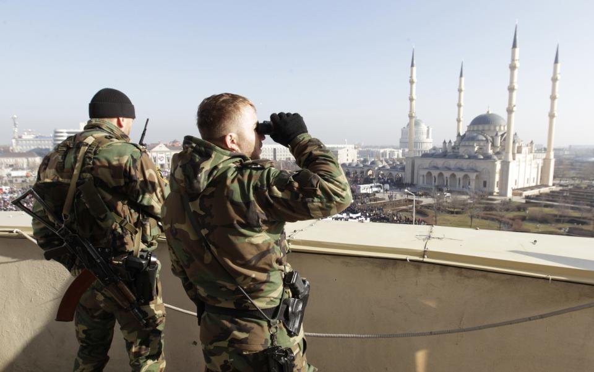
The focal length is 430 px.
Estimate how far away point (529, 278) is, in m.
1.86
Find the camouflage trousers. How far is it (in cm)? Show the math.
Position in the image: (249, 360)
Edge pixels: (205, 359), (316, 369)
Span in the image = √((316 - 205)² + (369 - 359)²) = 111 px
Actual span ≈ 38.7 cm
Distance from the camera = focal length · actual span / span in the image = 430 · 38.7 / 111 = 149.9 cm
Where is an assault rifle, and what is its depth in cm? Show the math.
Position in the image: (87, 262)
Edge pixels: (23, 194), (143, 325)
Span in the image = √((143 - 23)² + (325 - 194)²) = 178 px
Actual span ≈ 79.0 cm
Distance from the camera = focal length · actual span / span in the image = 430 · 79.0 / 178 = 190.8 cm
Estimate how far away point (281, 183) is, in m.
1.38
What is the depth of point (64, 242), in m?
1.97
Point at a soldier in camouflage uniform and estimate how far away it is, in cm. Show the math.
Position in the image: (109, 229)
Edge pixels: (99, 91), (122, 368)
Span in the image = √((122 - 99)² + (368 - 91)²) = 278 px
Actual span ≈ 125.5 cm
Distance from the camera = focal length · actual span / span in the image = 430 · 125.5 / 278 = 194.1 cm
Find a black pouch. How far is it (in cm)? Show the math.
Position in the image: (295, 302)
Edge pixels: (292, 337), (297, 272)
Span in the image = √((297 - 292)² + (337 - 272)²) = 65 px
Actual span ≈ 23.1 cm
Distance from the camera = focal length · actual span / span in the image = 430 · 23.1 / 65 = 152.8 cm
